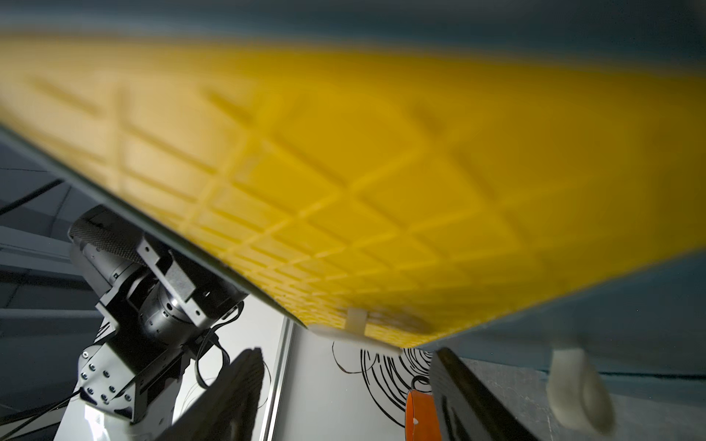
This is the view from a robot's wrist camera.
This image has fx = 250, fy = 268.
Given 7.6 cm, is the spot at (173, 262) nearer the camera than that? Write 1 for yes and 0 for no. 0
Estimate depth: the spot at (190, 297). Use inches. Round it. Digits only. 6
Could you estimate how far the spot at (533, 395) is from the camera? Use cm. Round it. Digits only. 26
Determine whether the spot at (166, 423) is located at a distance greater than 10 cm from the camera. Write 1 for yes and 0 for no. 1
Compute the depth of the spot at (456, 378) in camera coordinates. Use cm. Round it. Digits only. 8
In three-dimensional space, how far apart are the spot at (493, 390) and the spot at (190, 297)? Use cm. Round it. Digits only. 40
